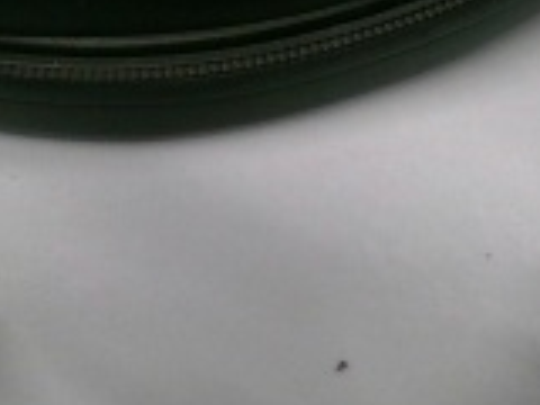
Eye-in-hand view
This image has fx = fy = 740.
Distance of the spot at pixel column 285, row 332 from the lens, in m? Tell me briefly.
About 0.103 meters from the camera.
I want to know how far the spot at pixel column 48, row 251 is from the camera. (Unit: m) Tell me briefly.
Approximately 0.105 meters.
Does the spot at pixel column 457, row 372 fall at a range of less than 0.05 meters from the camera?
No
Work out how far the spot at pixel column 285, row 332 is from the spot at pixel column 173, row 52. (Unit: m) Tell me briefly.
Estimated: 0.048 meters.
For this image, determine the depth of the spot at pixel column 325, row 214. (Unit: m) Answer in a sentence.
It's roughly 0.116 meters from the lens.
what's the gap in depth from the spot at pixel column 59, row 271 to the spot at pixel column 480, row 96
(Unit: m) Tell me briefly.
Just about 0.028 meters.
Based on this photo, what's the distance between the spot at pixel column 48, row 251 and the spot at pixel column 480, row 96, in m? Tell me briefly.
0.078 meters
